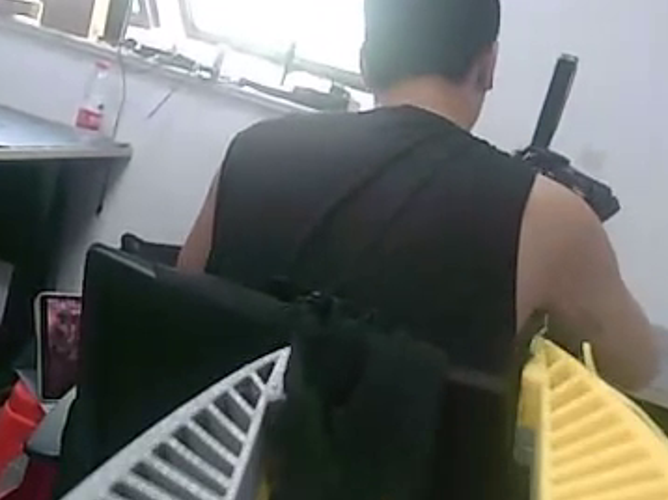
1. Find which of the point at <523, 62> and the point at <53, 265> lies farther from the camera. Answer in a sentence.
Of the two, the point at <523, 62> and the point at <53, 265>, the farther is the point at <53, 265>.
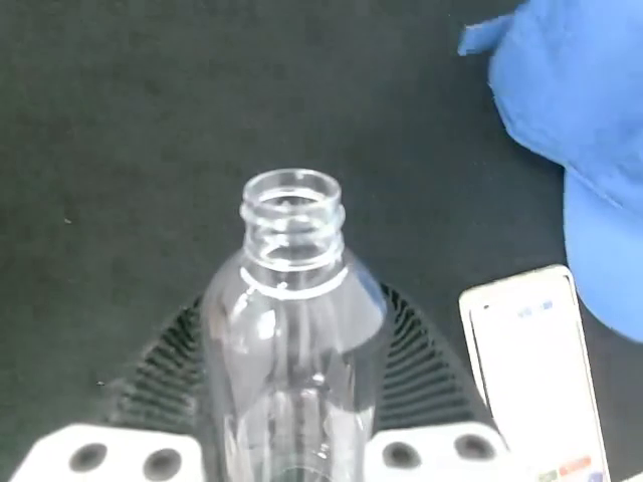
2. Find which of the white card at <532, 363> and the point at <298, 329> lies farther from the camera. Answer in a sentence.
Of the two, the white card at <532, 363> and the point at <298, 329>, the farther is the white card at <532, 363>.
